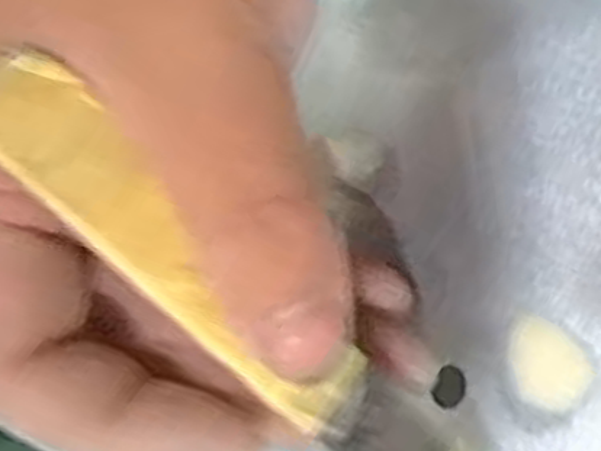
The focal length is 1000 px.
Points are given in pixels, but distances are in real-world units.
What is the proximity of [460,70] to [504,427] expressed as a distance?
3.25 inches

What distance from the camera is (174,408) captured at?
176mm

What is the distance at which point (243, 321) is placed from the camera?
0.170m

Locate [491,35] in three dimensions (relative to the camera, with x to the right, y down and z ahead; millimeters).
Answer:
(44, -44, 228)

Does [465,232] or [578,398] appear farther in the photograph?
[465,232]

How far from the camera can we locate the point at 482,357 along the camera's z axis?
0.696 ft

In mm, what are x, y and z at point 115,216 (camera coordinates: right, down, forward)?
(-31, -2, 171)

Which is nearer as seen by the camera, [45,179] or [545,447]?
[45,179]

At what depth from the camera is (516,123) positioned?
218 mm

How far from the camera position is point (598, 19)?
0.684 ft

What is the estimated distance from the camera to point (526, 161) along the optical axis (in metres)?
0.214

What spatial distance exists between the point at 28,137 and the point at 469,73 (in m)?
0.106

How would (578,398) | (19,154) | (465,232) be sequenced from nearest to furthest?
(19,154) < (578,398) < (465,232)

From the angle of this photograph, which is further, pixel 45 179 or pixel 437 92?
pixel 437 92

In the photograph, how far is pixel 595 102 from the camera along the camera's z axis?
0.205 m

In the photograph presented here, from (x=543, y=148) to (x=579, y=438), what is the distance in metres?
0.061

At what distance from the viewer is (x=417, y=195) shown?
23.2cm

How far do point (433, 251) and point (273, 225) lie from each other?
7.2cm

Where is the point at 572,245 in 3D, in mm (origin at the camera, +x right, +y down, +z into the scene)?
(56, 4, 202)

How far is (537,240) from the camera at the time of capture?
20.8cm

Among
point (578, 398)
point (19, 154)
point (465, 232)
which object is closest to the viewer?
point (19, 154)

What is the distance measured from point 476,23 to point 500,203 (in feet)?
0.151

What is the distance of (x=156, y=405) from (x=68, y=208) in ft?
0.121
